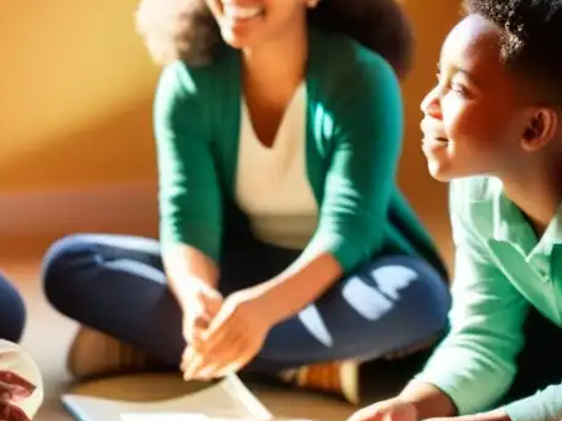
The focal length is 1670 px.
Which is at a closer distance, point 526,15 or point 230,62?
point 526,15

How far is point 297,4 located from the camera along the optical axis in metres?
2.41

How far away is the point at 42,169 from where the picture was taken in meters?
3.48

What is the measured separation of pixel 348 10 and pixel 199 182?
34cm

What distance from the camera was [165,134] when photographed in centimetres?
247

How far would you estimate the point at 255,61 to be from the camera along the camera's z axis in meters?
2.46

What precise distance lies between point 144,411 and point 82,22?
4.57 ft

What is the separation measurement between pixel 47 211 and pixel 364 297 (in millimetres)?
1309

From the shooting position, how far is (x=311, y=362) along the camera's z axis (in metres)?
2.36

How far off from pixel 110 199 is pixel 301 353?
1.28m

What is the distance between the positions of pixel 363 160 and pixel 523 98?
54 centimetres

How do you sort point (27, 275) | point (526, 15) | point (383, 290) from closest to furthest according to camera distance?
point (526, 15), point (383, 290), point (27, 275)

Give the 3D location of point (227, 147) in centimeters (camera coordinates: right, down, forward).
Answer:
(-8, -9, 247)

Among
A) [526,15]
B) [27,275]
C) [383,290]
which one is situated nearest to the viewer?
[526,15]

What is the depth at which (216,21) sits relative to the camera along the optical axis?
97.6 inches

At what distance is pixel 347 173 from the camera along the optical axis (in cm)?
236

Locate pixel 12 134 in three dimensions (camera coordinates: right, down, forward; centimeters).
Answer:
(-55, -16, 343)

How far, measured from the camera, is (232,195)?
8.26 ft

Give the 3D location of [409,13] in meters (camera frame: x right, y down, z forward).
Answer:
(0.29, -0.45, 3.84)

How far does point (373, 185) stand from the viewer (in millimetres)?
2372

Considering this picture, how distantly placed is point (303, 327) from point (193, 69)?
0.43 m

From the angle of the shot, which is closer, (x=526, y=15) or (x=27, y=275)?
(x=526, y=15)

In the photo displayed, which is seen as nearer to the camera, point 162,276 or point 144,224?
point 162,276
